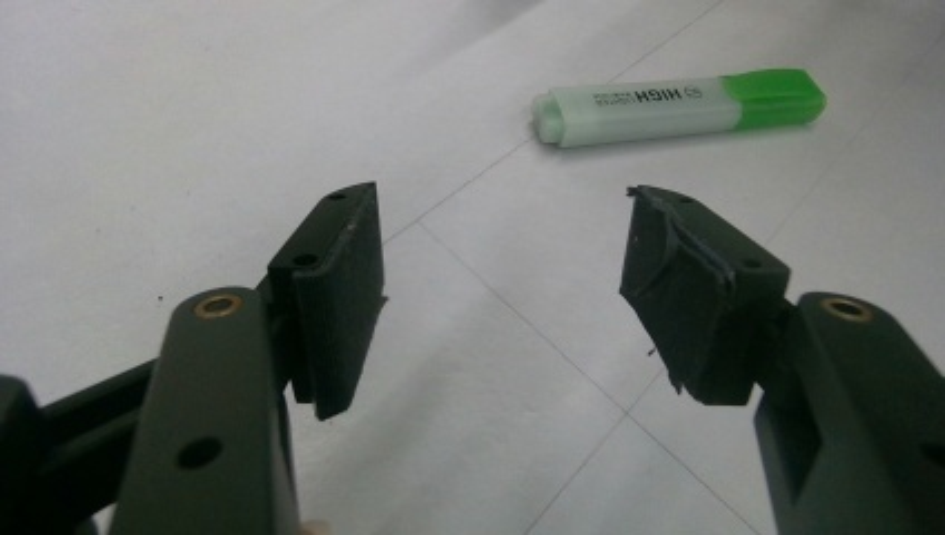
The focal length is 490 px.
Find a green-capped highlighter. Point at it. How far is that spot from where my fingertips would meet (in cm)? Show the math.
Where the fingertips would meet: at (494, 246), depth ≈ 10.8 cm
Green-capped highlighter: at (591, 114), depth ≈ 18.3 cm
Forward = object depth - fingertip depth = 18.3 - 10.8 = 7.5 cm
Right of the fingertips ≈ 4.0 cm
Down from the fingertips ≈ -5.3 cm
Straight-line distance = sqrt(forward^2 + right^2 + down^2) = sqrt(7.5^2 + 4.0^2 + (-5.3)^2) = 10.0 cm
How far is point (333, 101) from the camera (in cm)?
19.9
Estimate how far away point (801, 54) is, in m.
0.232
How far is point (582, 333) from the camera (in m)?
0.152
